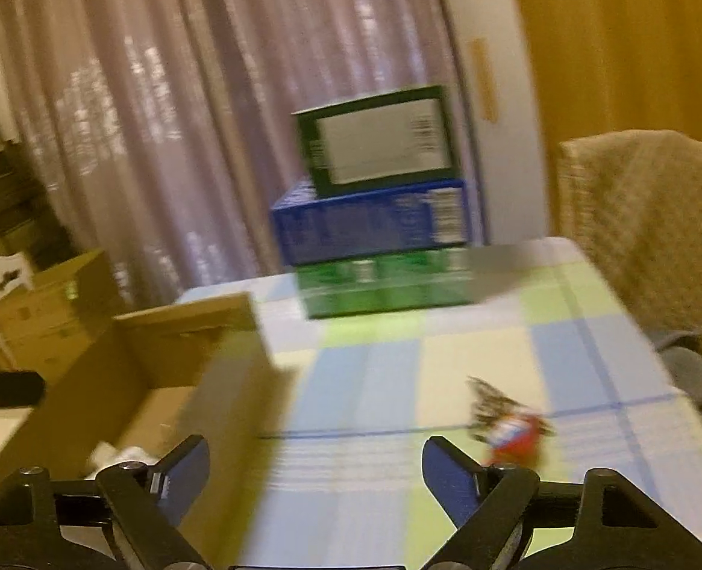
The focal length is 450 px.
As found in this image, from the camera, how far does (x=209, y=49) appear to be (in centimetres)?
139.4

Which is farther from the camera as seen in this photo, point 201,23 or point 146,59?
point 146,59

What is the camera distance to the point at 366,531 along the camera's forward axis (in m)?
0.346

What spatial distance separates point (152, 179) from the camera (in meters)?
1.697

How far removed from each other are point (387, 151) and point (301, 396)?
0.334 m

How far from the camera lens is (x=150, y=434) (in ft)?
1.720

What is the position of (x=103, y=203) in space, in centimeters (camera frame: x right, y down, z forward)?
(-108.0, -38.7, 175.9)

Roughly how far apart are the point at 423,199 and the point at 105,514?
1.845ft

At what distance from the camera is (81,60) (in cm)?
146.8

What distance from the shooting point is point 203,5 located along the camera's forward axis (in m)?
1.326

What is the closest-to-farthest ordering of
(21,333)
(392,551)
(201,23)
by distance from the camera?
(392,551)
(21,333)
(201,23)

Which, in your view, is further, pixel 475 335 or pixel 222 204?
pixel 222 204

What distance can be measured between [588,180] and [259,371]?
2.014ft

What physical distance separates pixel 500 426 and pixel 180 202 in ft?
5.484

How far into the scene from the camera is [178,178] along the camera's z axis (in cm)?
169.3

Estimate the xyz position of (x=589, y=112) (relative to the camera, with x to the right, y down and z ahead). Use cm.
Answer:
(42.8, -31.9, 68.8)

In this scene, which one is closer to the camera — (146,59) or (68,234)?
(146,59)

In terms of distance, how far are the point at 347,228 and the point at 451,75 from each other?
107.8cm

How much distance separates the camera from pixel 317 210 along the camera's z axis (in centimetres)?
62.4

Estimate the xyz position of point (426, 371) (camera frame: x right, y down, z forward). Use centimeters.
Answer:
(9.3, 10.4, 53.9)

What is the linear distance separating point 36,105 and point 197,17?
3.021 ft

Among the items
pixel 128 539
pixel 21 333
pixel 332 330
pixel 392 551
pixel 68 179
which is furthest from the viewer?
pixel 68 179

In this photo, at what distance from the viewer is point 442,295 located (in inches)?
25.60
